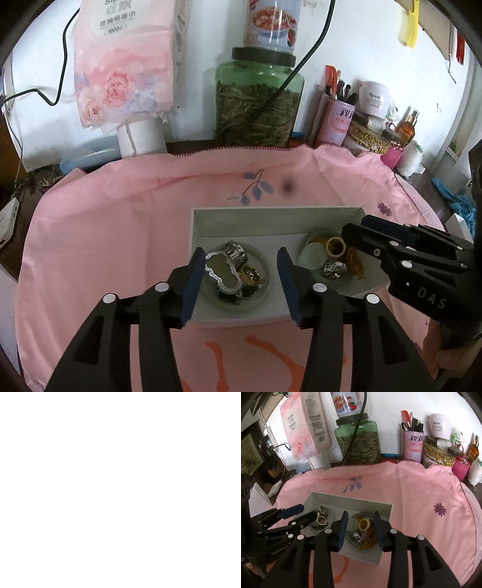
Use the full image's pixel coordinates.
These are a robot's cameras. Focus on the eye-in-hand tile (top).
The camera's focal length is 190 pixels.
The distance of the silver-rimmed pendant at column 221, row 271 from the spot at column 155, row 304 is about 91 mm.
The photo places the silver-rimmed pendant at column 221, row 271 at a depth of 149 mm.
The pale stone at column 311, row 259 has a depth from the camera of 164 mm.
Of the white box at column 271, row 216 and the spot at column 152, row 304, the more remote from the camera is the white box at column 271, row 216.
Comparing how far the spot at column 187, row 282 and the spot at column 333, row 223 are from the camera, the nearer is the spot at column 187, row 282.
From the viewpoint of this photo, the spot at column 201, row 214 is 159 mm away.
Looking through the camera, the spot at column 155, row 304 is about 61 mm away.
